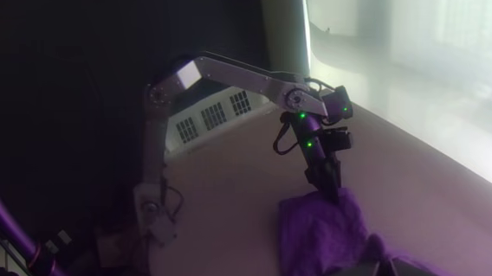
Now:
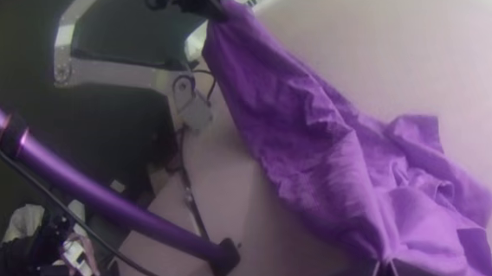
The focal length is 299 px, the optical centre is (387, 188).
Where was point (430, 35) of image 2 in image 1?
[365, 201]
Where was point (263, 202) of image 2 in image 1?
out of view
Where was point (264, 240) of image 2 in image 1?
out of view
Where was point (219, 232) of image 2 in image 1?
out of view
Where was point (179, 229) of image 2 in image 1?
out of view
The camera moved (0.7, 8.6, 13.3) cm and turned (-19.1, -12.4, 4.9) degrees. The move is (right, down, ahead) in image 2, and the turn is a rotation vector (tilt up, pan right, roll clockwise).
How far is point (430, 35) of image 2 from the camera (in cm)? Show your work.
In image 1: (365, 201)
Lens distortion: too large to triangulate
Depth ≈ 47.3 cm
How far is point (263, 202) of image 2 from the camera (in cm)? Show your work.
In image 1: out of view, so can't triangulate
Depth ≈ 39.9 cm
